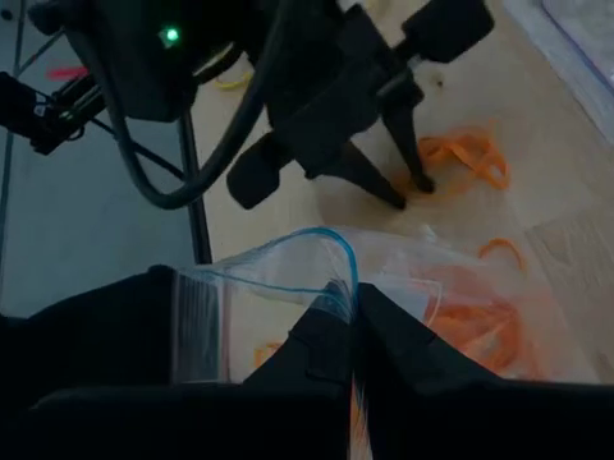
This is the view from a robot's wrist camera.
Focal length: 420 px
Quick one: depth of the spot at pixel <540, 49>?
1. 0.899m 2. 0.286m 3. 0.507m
2. 0.286m
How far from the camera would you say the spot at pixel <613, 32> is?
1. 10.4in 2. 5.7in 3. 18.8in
1. 10.4in
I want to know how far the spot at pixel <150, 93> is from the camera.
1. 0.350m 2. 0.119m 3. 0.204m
3. 0.204m
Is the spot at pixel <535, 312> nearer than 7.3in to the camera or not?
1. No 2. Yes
1. No
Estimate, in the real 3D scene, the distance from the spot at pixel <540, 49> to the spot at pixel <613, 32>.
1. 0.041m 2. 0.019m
1. 0.041m
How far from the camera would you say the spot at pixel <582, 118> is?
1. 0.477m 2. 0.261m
2. 0.261m
